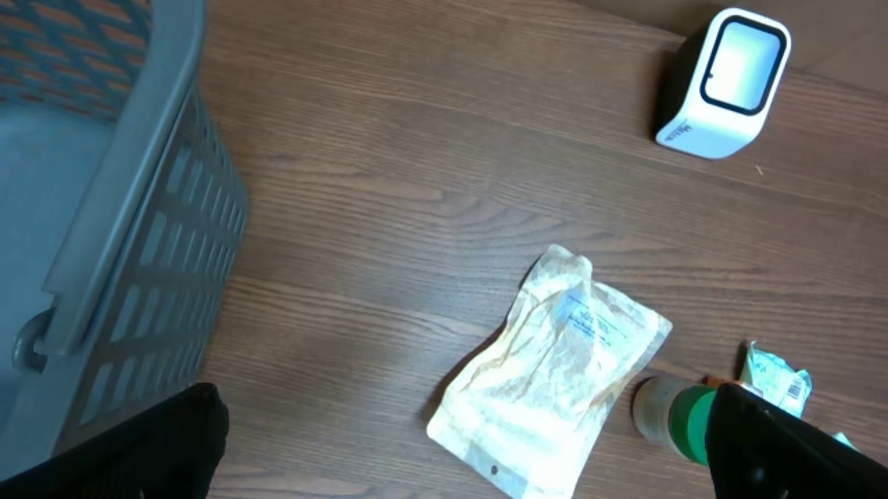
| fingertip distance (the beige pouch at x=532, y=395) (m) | 0.344 |
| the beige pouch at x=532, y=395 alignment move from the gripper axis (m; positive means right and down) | (0.080, 0.230) |
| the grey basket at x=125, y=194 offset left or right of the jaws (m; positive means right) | -0.112 |
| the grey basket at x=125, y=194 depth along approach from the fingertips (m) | 0.079 |
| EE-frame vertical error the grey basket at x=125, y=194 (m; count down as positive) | -0.021 |
